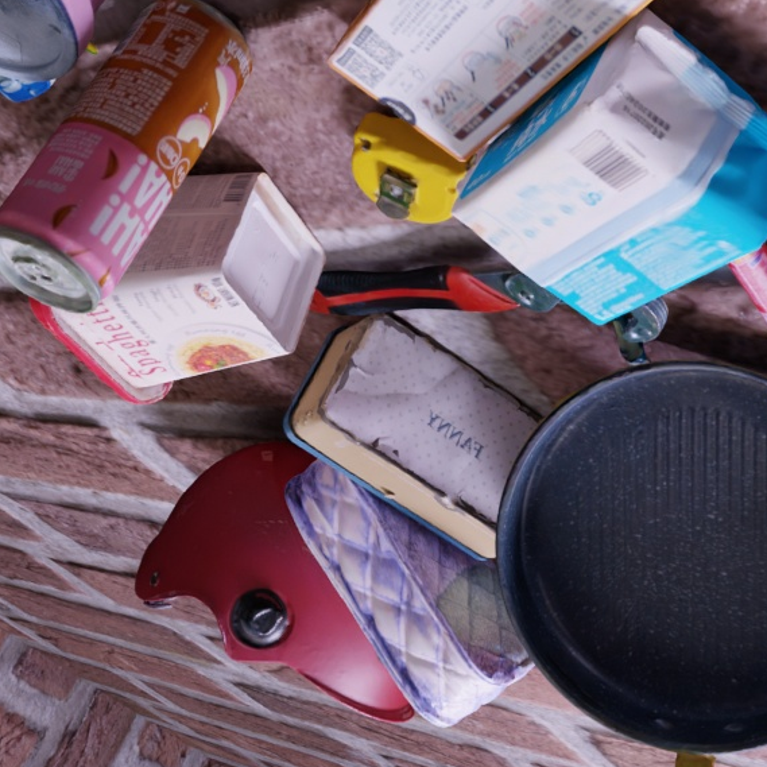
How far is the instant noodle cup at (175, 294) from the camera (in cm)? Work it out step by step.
Edges: (96, 376), (294, 210)
True size across the line of sight: about 14.5 cm
Apparent size = sqrt((294 - 96)^2 + (376 - 210)^2) = 258 px
Focal length: about 1240 px
Depth = focal length * true size / apparent size = 1240 * 14.5 / 258 = 69.7 cm
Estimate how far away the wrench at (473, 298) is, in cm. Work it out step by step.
Edges: (317, 282), (666, 316)
True size across the line of sight: about 18.9 cm
Apparent size = sqrt((666 - 317)^2 + (316 - 282)^2) = 351 px
Depth = focal length * true size / apparent size = 1240 * 18.9 / 351 = 66.8 cm
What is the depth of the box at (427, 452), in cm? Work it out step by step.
Edges: (284, 416), (497, 553)
True size across the line of sight: about 15.6 cm
Apparent size = sqrt((497 - 284)^2 + (553 - 416)^2) = 253 px
Depth = focal length * true size / apparent size = 1240 * 15.6 / 253 = 76.5 cm
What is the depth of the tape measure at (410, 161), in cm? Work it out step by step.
Edges: (353, 139), (453, 207)
True size across the line of sight: about 5.7 cm
Apparent size = sqrt((453 - 353)^2 + (207 - 139)^2) = 121 px
Depth = focal length * true size / apparent size = 1240 * 5.7 / 121 = 58.4 cm
